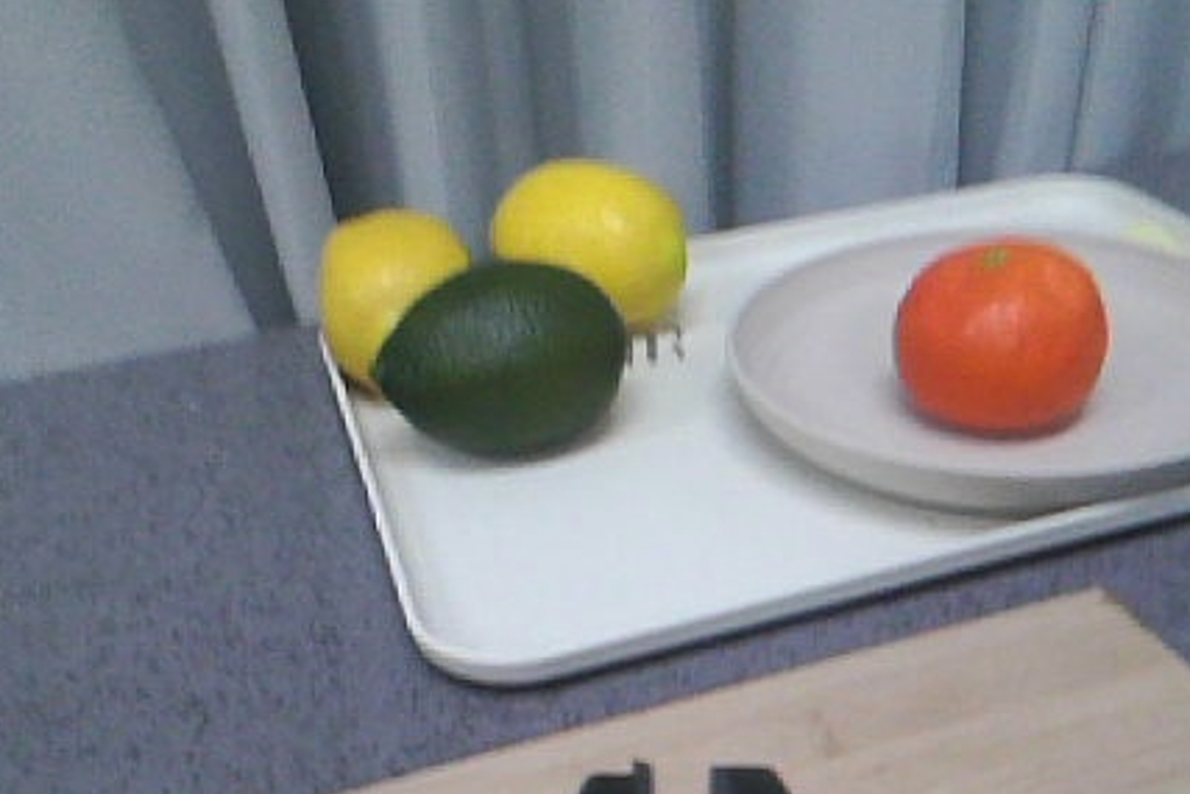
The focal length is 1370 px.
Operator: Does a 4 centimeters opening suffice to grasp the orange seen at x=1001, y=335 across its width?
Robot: no
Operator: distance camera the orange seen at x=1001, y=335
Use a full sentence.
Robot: The camera is separated from the orange seen at x=1001, y=335 by 44.2 centimeters.
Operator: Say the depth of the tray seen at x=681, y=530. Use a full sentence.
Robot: The tray seen at x=681, y=530 lies at roughly 44.2 centimeters from the camera.
